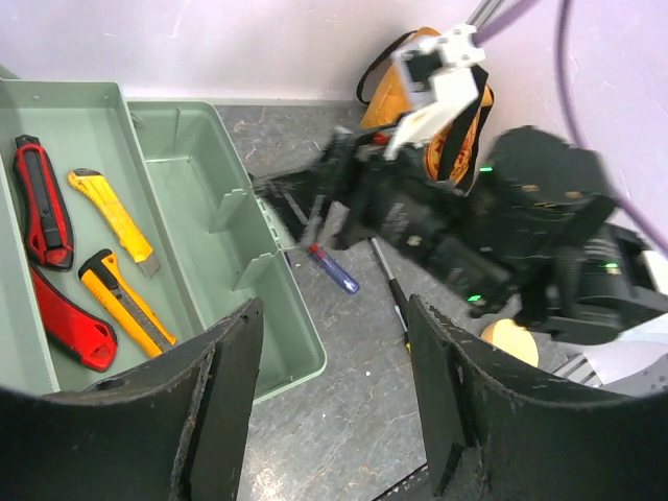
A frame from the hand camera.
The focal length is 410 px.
Looking through the camera, the spot at pixel (616, 145) is about 744 millimeters away.
The spot at pixel (249, 120) is at a depth of 782 millimeters.
Of the two, the spot at pixel (576, 251) and the spot at pixel (363, 69), the farther is the spot at pixel (363, 69).
In the real scene, the spot at pixel (616, 145) and the spot at pixel (575, 16) are separated by 255 millimeters, point to point.
As the crow flies, the spot at pixel (576, 251) to the spot at pixel (363, 69) is 782 millimeters.
The camera's distance to the spot at pixel (526, 79) comes out to 855 millimeters.
From the lens, the spot at pixel (575, 16) is about 757 millimeters away.
